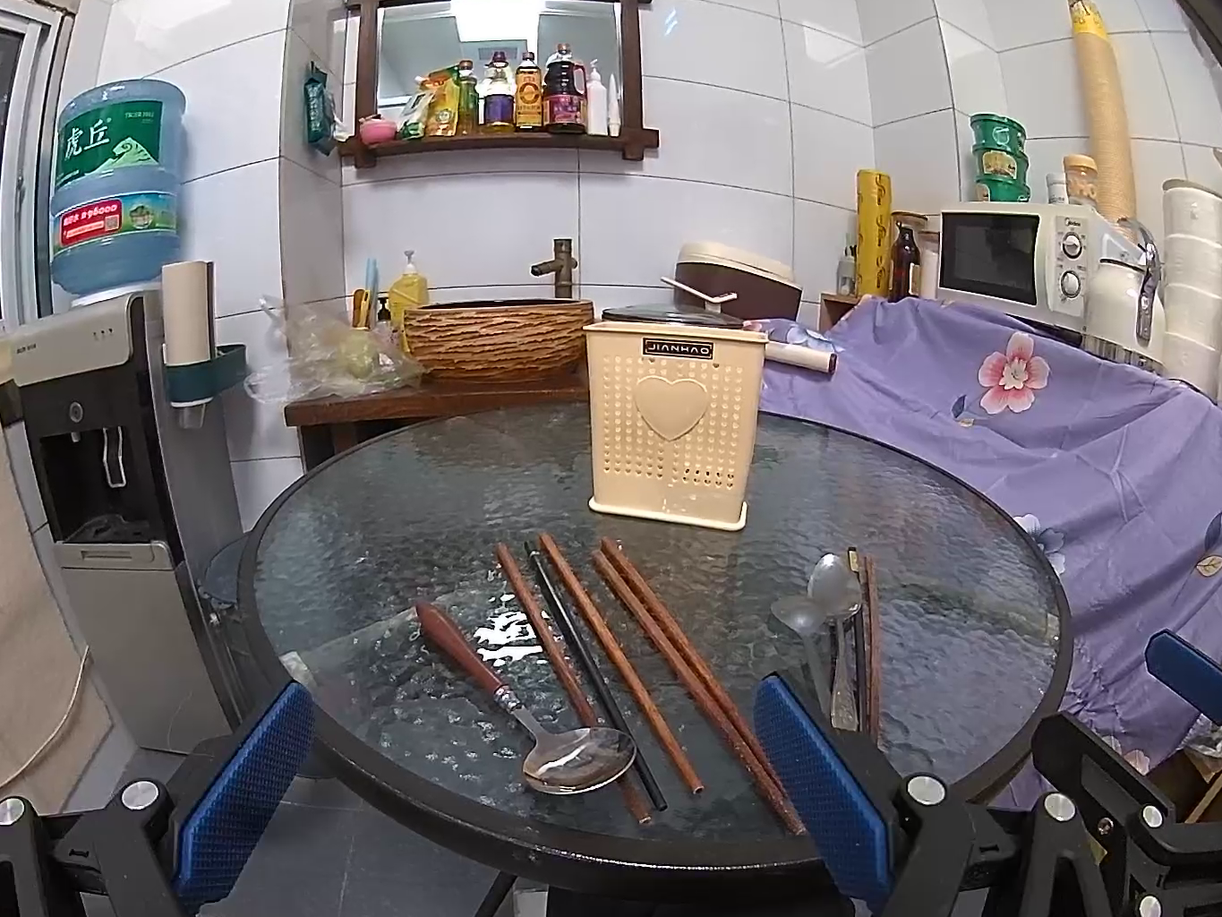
narrower than 0.07 m, the cream perforated utensil holder?
=> nope
nearer the camera? the cream perforated utensil holder or the brown wooden handle at (440, 630)
=> brown wooden handle
So how far is the cream perforated utensil holder at (673, 392) from the woven bowl at (474, 339)? [m] Round it.
=> 0.61
